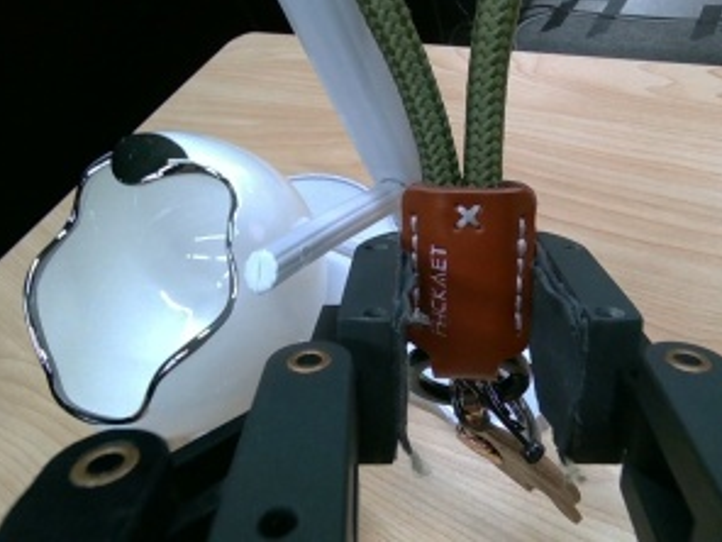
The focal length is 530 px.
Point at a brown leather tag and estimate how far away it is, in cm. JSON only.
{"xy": [469, 225], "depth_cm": 8.5}
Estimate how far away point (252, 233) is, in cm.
19.8
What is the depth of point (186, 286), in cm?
28.0
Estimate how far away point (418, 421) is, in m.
0.237
